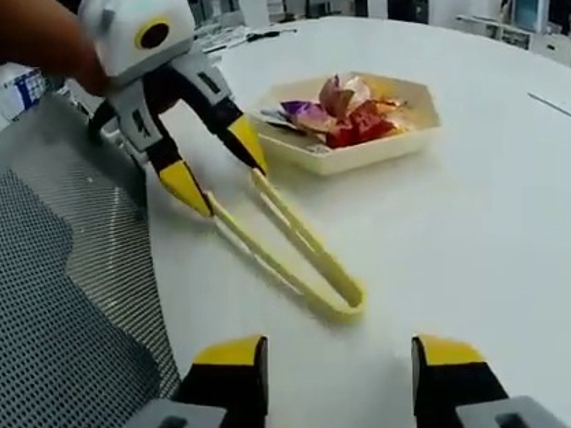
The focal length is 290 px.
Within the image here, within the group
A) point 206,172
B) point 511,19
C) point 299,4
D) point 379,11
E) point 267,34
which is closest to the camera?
point 206,172

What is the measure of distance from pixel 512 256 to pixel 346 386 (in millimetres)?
135

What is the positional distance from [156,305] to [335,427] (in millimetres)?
137

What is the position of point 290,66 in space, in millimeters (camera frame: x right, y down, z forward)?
(-1, -311, 554)

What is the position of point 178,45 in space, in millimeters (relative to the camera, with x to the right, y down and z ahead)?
(-90, -129, 188)

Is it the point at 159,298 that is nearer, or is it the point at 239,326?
the point at 239,326

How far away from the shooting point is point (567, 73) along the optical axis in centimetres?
44.8

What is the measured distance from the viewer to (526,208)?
0.17 m

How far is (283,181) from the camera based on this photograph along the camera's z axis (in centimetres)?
24.9

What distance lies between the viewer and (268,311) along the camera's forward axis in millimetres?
162

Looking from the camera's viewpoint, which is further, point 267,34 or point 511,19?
point 511,19

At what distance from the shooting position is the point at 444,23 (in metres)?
2.03

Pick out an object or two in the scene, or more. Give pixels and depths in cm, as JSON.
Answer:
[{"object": "white table", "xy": [564, 222], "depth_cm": 14.7}]

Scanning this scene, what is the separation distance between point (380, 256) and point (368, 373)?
0.08 m

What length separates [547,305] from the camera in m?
0.11

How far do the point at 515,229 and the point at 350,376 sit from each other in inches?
6.12

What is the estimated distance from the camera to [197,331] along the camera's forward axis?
16.0cm

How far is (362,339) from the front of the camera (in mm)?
136
